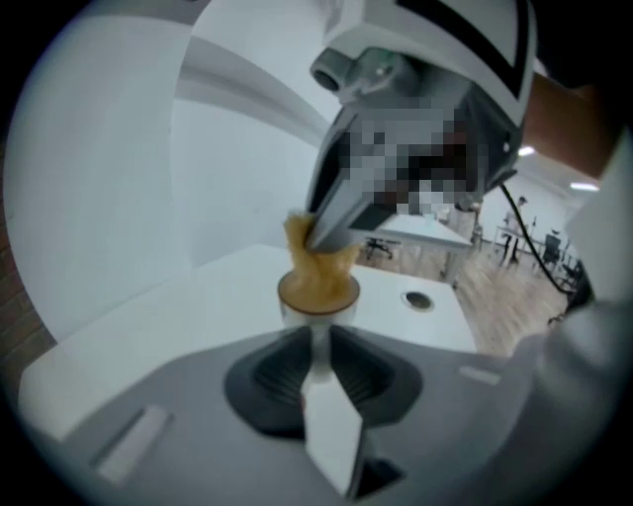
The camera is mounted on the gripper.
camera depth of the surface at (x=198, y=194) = 0.443 m
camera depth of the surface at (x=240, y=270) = 0.348 m
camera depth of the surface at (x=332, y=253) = 0.113 m
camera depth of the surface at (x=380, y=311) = 0.228 m
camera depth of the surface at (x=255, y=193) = 0.689 m
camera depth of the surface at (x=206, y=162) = 0.432 m
